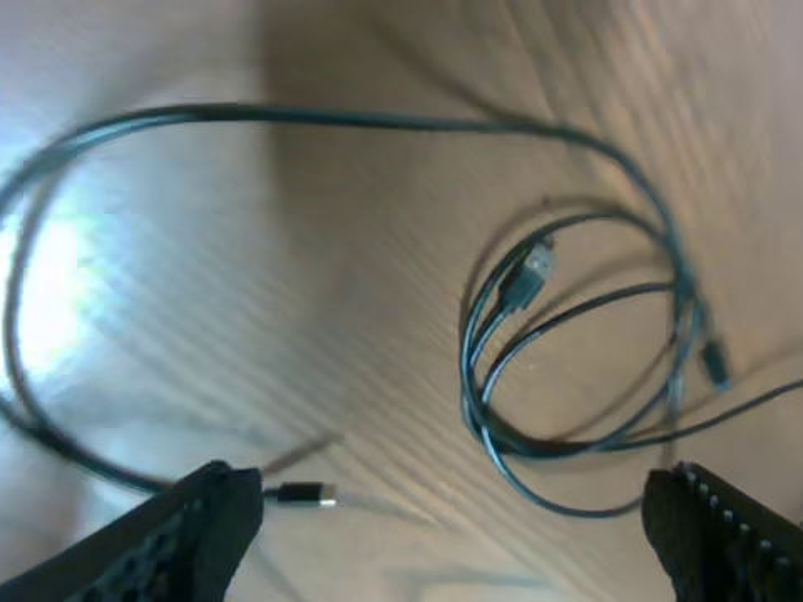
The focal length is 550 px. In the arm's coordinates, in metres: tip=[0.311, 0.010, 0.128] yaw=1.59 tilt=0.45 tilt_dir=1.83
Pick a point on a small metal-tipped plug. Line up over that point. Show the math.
Small metal-tipped plug: pixel (303, 495)
Where the gripper would land: (302, 273)
Error right in the picture ≈ -0.009 m
Error up in the picture ≈ -0.108 m
Picture right, in the arm's axes = (cos(yaw), sin(yaw)) = (cos(1.59), sin(1.59)) = (-0.019, 1.000)
Picture up, in the arm's axes = (-sin(yaw), cos(yaw)) = (-1.000, -0.019)
Move = error right × picture right + error up × picture up = -0.009 × (-0.019, 1.000) + (-0.108) × (-1.000, -0.019) = (0.108, -0.007) m
New position = tip + move = (0.311, 0.010) + (0.108, -0.007) = (0.419, 0.003) m
Length of the move = √(0.108² + (-0.007)²) = 0.108 m
Lined up already (within 0.02 m)? 0.108 ≥ 0.02, so no
